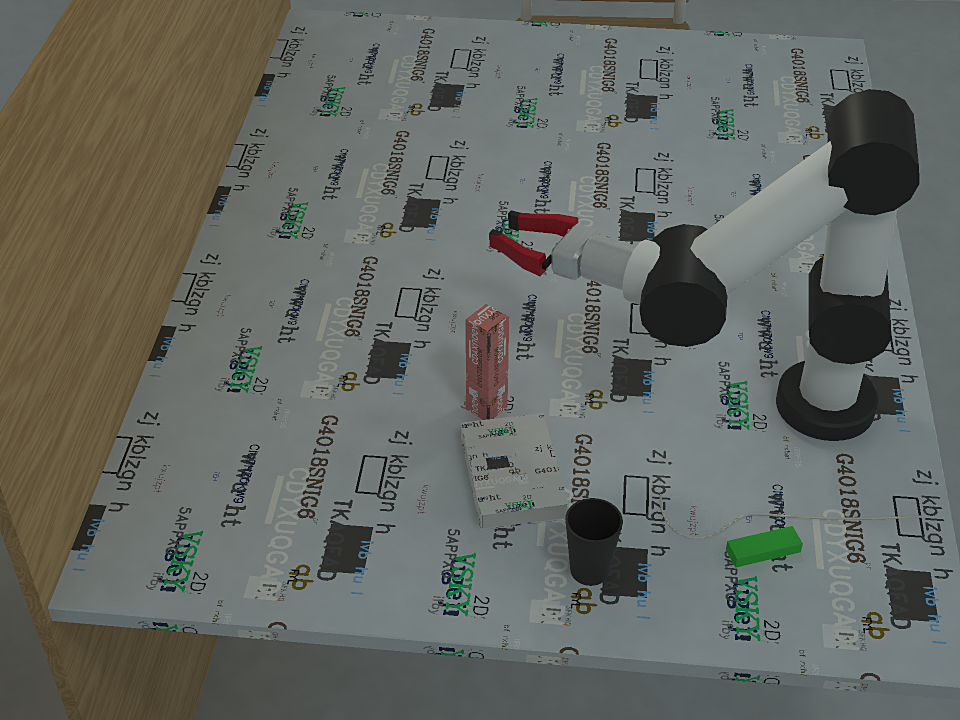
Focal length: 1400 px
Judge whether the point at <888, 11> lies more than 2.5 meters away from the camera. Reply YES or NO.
YES
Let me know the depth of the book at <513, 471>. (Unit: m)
Maybe 1.93 meters.
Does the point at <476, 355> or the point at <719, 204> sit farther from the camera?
Looks like the point at <719, 204>.
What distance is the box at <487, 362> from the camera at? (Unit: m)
I'd say 1.96 meters.
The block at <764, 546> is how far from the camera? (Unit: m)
About 1.85 meters.
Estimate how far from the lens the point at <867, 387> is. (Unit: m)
I'd say 2.05 meters.
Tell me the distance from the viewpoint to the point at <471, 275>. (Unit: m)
The camera is 2.29 meters from the point at <471, 275>.
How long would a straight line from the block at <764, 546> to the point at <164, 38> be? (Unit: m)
I get 1.15 meters.
